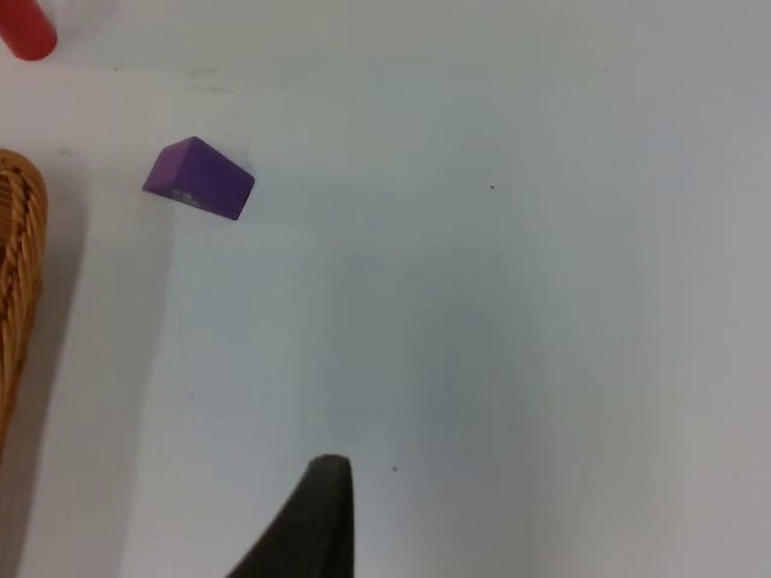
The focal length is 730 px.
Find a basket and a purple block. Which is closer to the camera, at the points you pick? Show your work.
Basket: pixel (22, 187), depth ≈ 35.3 cm
Purple block: pixel (190, 174), depth ≈ 39.6 cm
Depths: 35.3 < 39.6
Answer: basket
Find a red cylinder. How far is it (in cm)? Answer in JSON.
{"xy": [28, 33], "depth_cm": 43.7}
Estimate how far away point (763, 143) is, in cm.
43.0
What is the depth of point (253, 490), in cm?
36.6
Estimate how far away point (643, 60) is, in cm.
45.0
